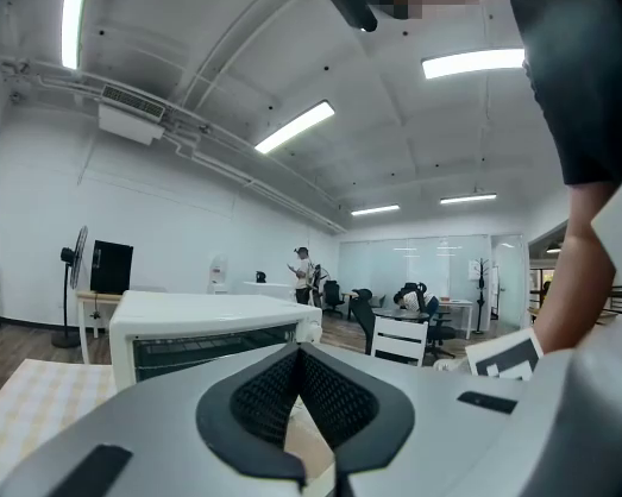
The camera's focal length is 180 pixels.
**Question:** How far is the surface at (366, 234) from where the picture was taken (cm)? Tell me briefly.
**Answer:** I'd say 568 cm.

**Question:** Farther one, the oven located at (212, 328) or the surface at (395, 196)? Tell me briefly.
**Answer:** The surface at (395, 196) is the farther one.

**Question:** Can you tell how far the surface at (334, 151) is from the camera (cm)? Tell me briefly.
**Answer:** Looks like 354 cm.

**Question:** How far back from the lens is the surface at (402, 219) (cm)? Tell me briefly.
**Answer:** The depth is 508 cm.

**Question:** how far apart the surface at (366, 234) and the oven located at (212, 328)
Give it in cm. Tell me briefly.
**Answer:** Around 581 cm, point to point.

